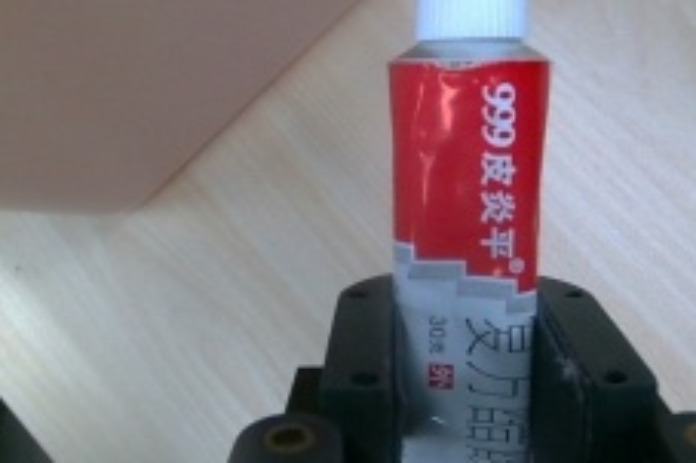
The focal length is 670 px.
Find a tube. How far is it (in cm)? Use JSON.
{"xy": [470, 78], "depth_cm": 8.1}
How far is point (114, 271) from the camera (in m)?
0.234
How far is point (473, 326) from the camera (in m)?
0.090
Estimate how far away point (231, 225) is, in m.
0.228
